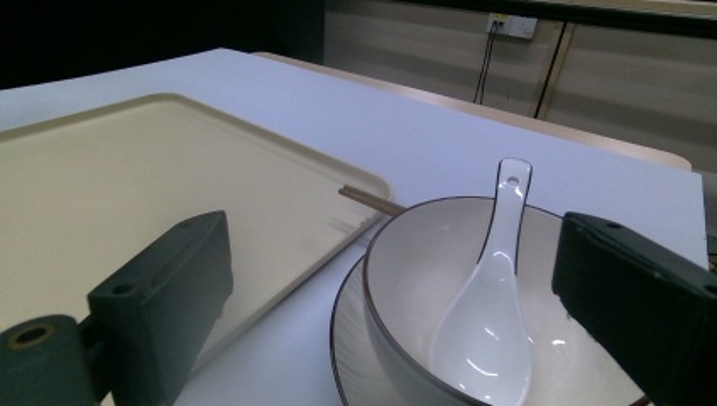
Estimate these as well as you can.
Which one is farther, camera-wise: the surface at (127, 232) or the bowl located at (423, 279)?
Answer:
The surface at (127, 232) is further away.
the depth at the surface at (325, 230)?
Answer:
Roughly 27.6cm from the viewpoint.
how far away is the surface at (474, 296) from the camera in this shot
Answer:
Estimated at 17.2cm.
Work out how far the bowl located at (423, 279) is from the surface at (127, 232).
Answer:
Roughly 22.1cm.
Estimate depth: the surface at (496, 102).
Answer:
I'd say 150.3cm.
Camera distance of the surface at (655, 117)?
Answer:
Roughly 121.2cm from the viewpoint.
